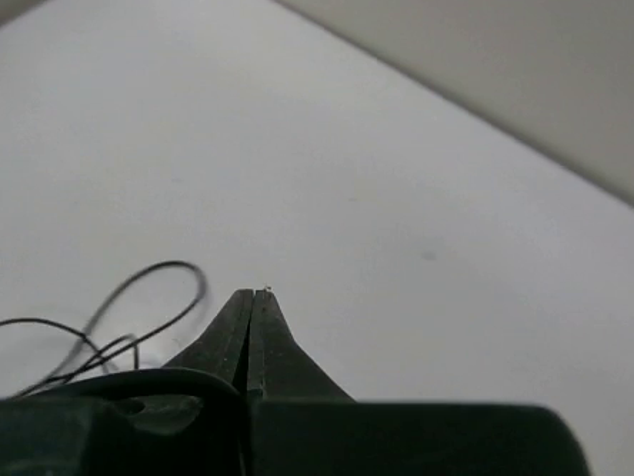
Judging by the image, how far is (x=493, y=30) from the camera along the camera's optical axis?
0.45m

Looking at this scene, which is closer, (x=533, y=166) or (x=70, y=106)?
(x=533, y=166)

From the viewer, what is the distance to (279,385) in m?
0.08

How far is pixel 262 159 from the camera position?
0.52 m

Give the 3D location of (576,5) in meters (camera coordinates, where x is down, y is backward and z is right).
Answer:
(-0.157, -0.387, 0.174)

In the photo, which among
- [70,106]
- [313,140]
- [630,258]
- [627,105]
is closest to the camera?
[627,105]

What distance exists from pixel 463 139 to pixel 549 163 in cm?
7.5

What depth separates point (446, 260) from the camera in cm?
45.2

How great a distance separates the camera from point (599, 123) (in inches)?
17.39

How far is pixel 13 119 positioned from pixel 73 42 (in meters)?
0.12

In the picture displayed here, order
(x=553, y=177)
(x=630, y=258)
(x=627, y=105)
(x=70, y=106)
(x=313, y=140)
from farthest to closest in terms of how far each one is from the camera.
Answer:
(x=70, y=106)
(x=313, y=140)
(x=553, y=177)
(x=630, y=258)
(x=627, y=105)

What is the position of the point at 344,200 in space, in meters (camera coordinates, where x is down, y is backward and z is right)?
(-0.032, -0.488, 0.023)

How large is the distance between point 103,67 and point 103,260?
0.819ft

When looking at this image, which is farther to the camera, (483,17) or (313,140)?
(313,140)

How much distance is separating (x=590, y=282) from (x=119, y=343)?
36.4 centimetres

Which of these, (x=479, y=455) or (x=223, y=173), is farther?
(x=223, y=173)

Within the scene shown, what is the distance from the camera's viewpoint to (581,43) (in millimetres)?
404

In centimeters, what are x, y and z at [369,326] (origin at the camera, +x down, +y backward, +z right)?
(6.7, -42.7, 3.8)

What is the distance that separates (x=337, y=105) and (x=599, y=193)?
24.2 cm

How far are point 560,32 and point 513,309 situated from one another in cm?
20.3

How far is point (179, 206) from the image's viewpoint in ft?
1.62

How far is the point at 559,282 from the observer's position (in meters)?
0.44

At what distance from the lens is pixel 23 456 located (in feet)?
0.10
